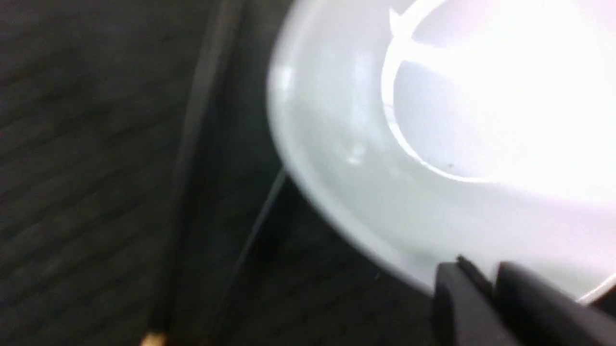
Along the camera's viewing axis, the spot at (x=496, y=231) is 15.6 cm out.
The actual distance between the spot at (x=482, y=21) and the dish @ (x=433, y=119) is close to 3.6 cm.
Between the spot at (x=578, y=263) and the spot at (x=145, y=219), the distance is 15.4 cm.
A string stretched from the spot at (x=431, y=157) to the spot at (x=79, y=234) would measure 12.4 cm.
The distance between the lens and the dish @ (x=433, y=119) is 15.2 cm.
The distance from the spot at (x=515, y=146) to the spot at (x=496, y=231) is 3.1 cm.
